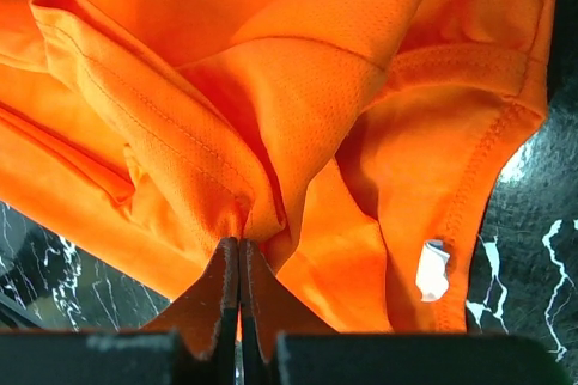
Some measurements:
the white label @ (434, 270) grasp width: 12 mm.
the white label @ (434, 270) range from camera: 202 mm.
